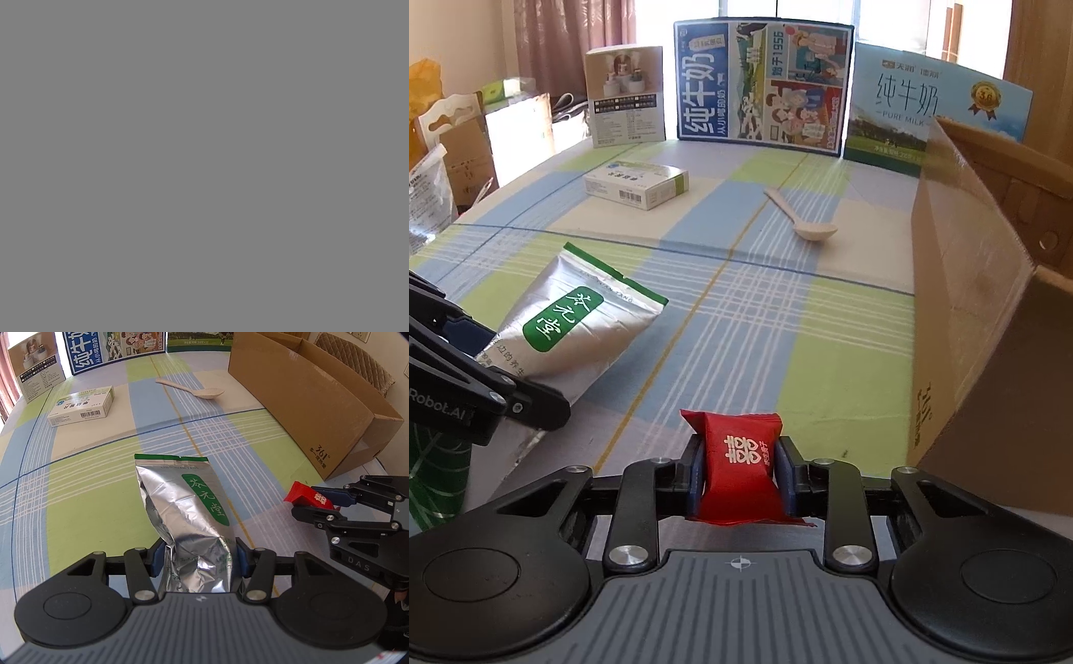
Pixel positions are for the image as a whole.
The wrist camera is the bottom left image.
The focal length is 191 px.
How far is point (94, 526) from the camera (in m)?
0.182
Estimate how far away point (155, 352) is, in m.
0.424
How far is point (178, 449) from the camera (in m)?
0.245
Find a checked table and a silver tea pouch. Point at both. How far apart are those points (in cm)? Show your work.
Checked table: at (89, 490), depth ≈ 20.3 cm
Silver tea pouch: at (184, 506), depth ≈ 13.1 cm
Offset in the image plane ≈ 12.4 cm
Depth offset = 20.3 − 13.1 = 7.2 cm
Straight-line distance = √(offset in the image plane² + depth offset²) = √(12.4² + 7.2²) = 14.3 cm
